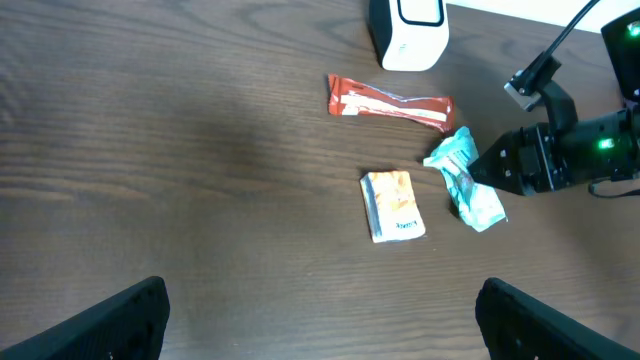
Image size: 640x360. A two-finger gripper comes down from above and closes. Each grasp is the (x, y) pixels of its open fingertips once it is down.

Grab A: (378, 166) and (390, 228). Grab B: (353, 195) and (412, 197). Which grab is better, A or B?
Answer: B

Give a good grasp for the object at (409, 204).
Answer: [[355, 234], [427, 229]]

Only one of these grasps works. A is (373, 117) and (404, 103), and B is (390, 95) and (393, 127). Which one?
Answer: B

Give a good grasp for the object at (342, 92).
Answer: [[400, 92], [407, 134]]

